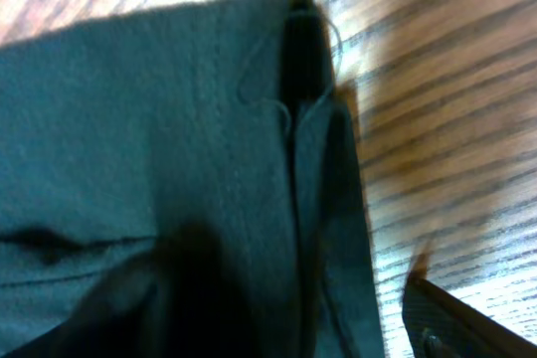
The side offset from the fingertips to the fabric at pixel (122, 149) works out to 4.1 centimetres to the left.
In the wrist camera image, pointing straight at the fabric requires the gripper to move up.
The forward distance from the fingertips along the approach axis to the fabric is 0.7 centimetres.
